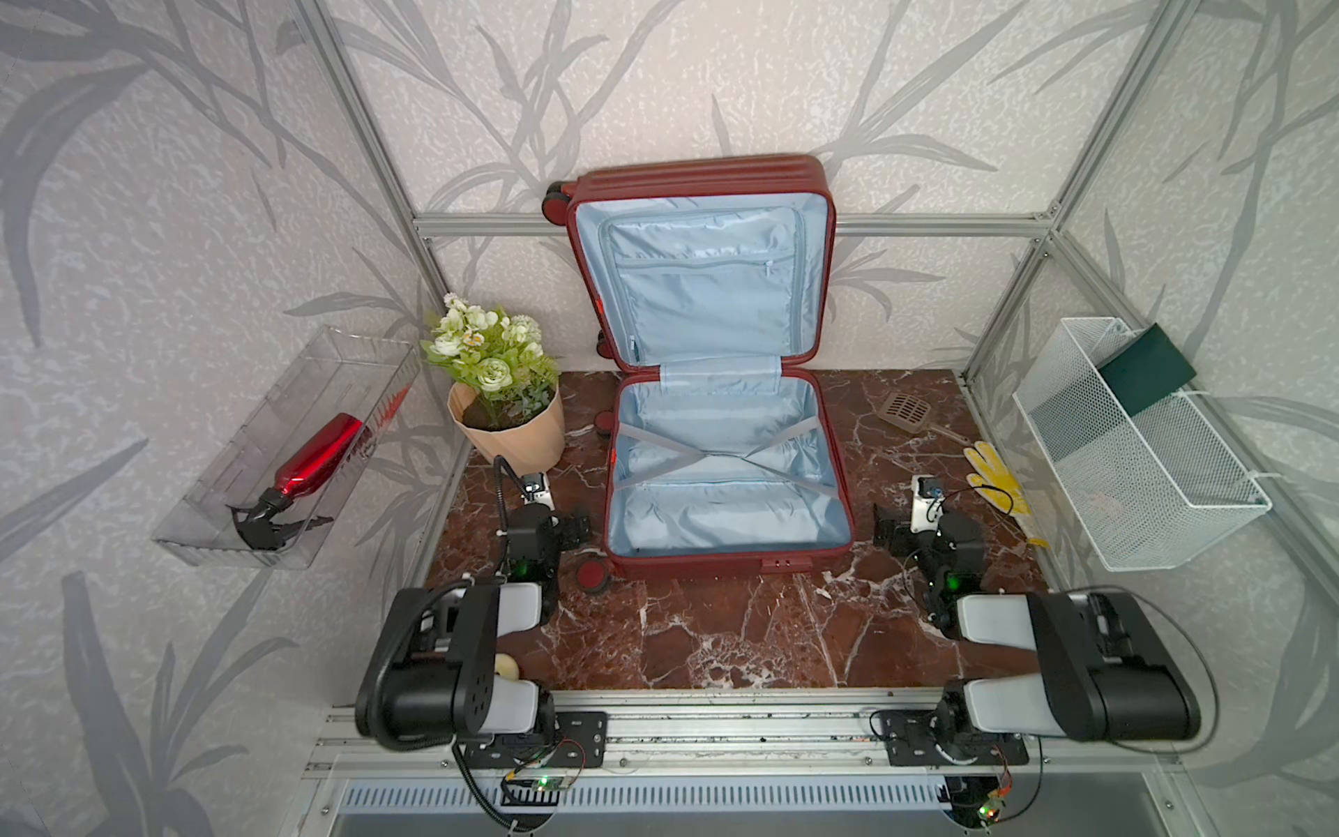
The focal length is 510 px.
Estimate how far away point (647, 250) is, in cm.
85.3
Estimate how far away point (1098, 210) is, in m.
0.879
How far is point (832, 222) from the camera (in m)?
0.792
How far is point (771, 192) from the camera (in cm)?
78.9
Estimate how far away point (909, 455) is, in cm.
108.8
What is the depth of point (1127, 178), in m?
0.824
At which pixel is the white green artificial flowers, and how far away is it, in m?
(525, 378), 0.966 m
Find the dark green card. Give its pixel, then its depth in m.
(1143, 373), 0.744 m
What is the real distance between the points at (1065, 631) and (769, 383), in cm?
71.4
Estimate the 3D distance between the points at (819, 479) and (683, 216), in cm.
53.7
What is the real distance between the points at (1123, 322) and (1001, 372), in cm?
38.3
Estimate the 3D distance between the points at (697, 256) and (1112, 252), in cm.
68.8
